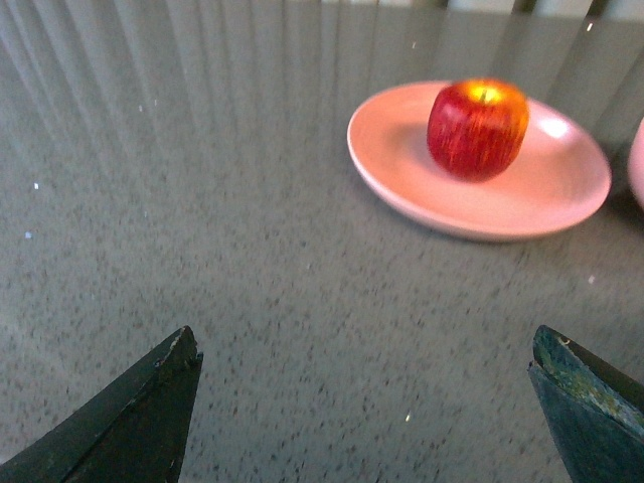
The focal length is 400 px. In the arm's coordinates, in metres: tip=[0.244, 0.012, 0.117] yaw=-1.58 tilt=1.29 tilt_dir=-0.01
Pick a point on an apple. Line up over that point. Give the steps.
Apple: at (477, 125)
Where the gripper would land: (332, 464)
Error right in the picture ≈ 0.095 m
Error up in the picture ≈ 0.191 m
Picture right, in the arm's axes = (cos(yaw), sin(yaw)) = (cos(-1.58), sin(-1.58)) = (-0.009, -1.000)
Picture up, in the arm's axes = (-sin(yaw), cos(yaw)) = (1.000, -0.009)
Move = error right · picture right + error up · picture up = 0.095 · (-0.009, -1.000) + 0.191 · (1.000, -0.009) = (0.190, -0.097) m
Goal = tip + move = (0.244, 0.012) + (0.190, -0.097) = (0.434, -0.085) m
Distance to move = √(0.190² + (-0.097)²) = 0.213 m
Already lined up (within 0.02 m)? 0.213 ≥ 0.02, so no
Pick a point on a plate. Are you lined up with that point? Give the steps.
Plate: at (555, 183)
Where the gripper would land: (332, 464)
Error right in the picture ≈ 0.172 m
Error up in the picture ≈ 0.194 m
Picture right, in the arm's axes = (cos(yaw), sin(yaw)) = (cos(-1.58), sin(-1.58)) = (-0.009, -1.000)
Picture up, in the arm's axes = (-sin(yaw), cos(yaw)) = (1.000, -0.009)
Move = error right · picture right + error up · picture up = 0.172 · (-0.009, -1.000) + 0.194 · (1.000, -0.009) = (0.192, -0.174) m
Goal = tip + move = (0.244, 0.012) + (0.192, -0.174) = (0.436, -0.162) m
Distance to move = √(0.192² + (-0.174)²) = 0.259 m
Lined up (within 0.02 m)? 0.259 ≥ 0.02, so no
